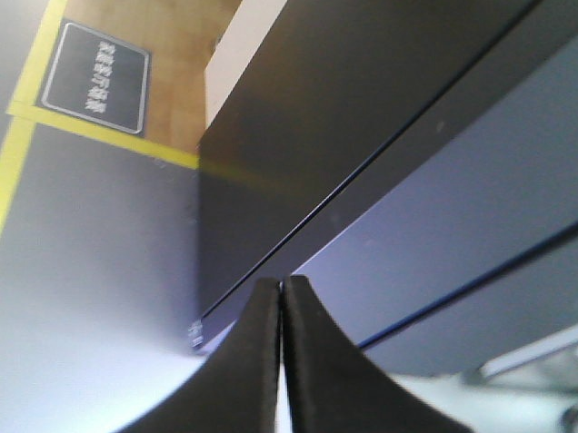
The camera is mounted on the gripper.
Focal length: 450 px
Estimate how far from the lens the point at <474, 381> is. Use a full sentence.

The range from the camera to the point at <474, 381> is 162.7 cm.

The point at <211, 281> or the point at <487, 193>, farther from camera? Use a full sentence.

Between the point at <211, 281> and the point at <487, 193>, the more distant from the lens is the point at <211, 281>.

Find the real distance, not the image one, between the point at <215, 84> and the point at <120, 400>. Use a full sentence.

The direct distance between the point at <215, 84> and the point at <120, 400> works out to 110.0 cm.

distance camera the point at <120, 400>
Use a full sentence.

The camera is separated from the point at <120, 400> by 96.8 cm.

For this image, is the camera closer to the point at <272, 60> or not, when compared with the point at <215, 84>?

yep

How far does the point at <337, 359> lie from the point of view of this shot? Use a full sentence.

Relative to the camera, the point at <337, 359> sits at a depth of 8.1 cm.

